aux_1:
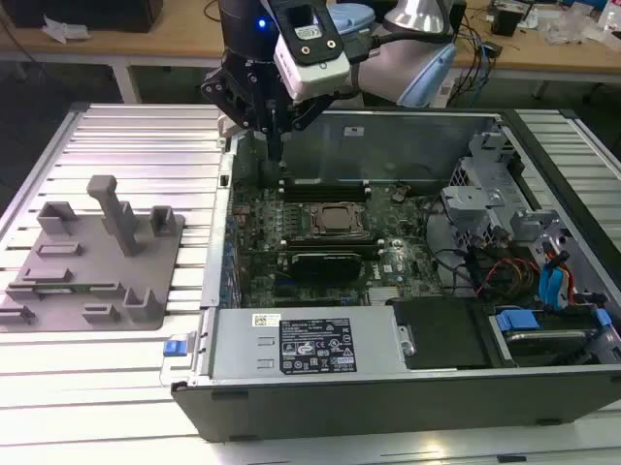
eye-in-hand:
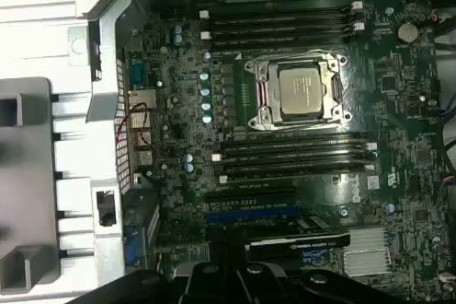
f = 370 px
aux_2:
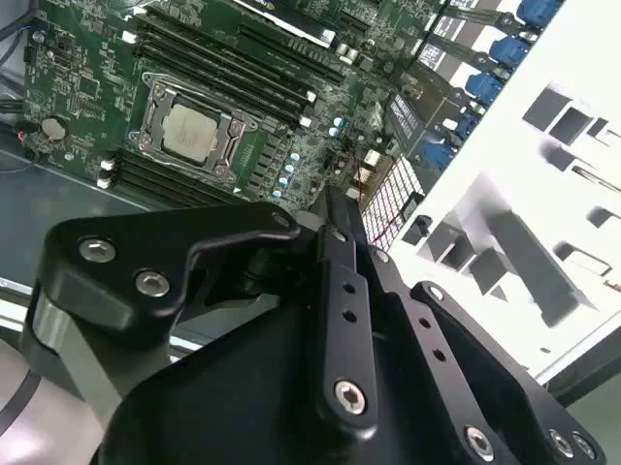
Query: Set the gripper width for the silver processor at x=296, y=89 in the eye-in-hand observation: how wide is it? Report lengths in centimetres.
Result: Around 4.2cm
